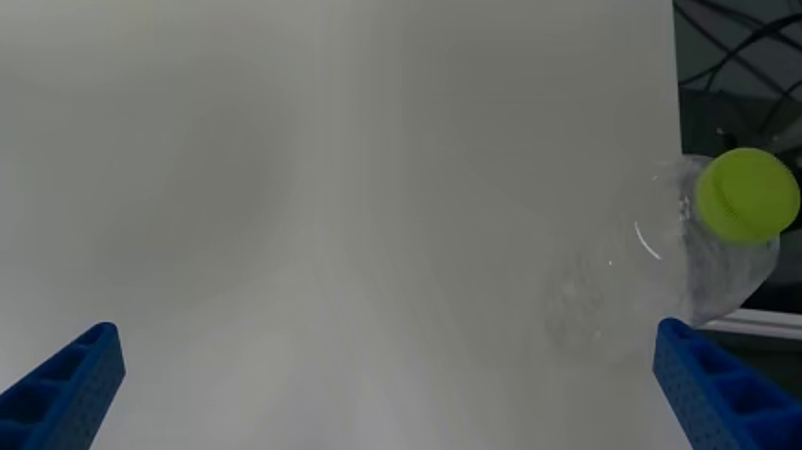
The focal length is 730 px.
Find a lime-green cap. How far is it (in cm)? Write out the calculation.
Location: (739, 195)
Edges: (712, 161), (782, 230)
Span in pixels = sqrt((782 - 712)**2 + (230 - 161)**2) = 98 px
Real span ~ 3.1 cm
Distance from the camera = focal length * real span / span in pixels = 730 * 3.1 / 98 = 23.1 cm
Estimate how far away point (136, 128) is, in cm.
46.5
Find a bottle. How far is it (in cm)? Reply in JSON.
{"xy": [693, 239], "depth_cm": 26.8}
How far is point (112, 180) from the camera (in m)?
0.450
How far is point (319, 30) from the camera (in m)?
0.506
